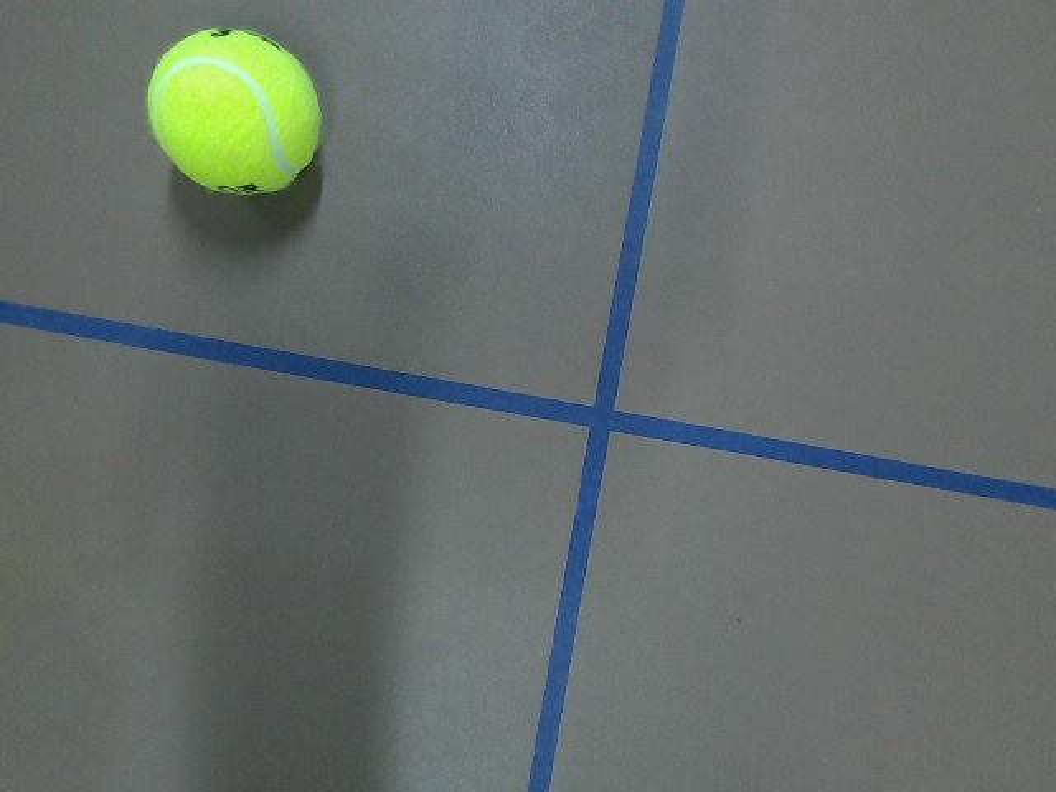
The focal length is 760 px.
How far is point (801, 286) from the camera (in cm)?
37.8
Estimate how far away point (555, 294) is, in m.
0.37
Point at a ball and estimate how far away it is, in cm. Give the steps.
Location: (233, 103)
Opposite edges: (149, 111), (319, 111)
Size in pixels = 319 − 149 = 170 px
Real size ≈ 6.7 cm
Distance from the camera = focal length × real size / size in pixels = 760 × 6.7 / 170 = 30.0 cm
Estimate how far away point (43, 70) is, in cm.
35.7
